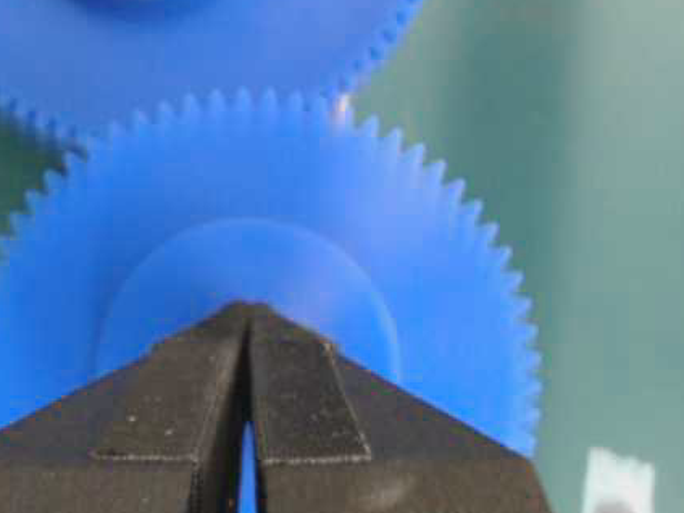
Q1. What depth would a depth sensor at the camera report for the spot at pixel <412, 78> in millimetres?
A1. 281 millimeters.

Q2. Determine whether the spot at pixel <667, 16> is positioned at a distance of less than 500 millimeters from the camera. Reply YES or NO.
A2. YES.

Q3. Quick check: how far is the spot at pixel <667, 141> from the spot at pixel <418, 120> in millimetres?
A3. 66 millimeters.

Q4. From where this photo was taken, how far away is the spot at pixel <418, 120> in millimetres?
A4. 278 millimeters.

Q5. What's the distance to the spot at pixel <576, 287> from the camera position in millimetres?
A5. 271 millimeters.

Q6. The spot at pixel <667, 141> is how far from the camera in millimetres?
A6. 280 millimeters.

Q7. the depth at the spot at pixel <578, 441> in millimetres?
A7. 262 millimeters.

